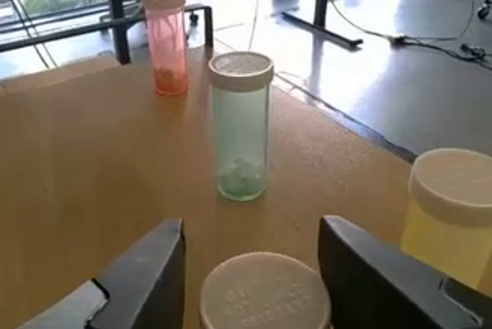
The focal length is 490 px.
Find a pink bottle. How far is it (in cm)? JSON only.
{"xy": [162, 0], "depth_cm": 28.0}
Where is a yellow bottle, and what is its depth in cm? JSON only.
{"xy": [465, 187], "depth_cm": 12.5}
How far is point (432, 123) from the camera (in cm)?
219.2
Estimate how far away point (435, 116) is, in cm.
225.6
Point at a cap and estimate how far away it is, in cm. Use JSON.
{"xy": [266, 302], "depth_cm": 9.3}
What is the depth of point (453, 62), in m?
2.75
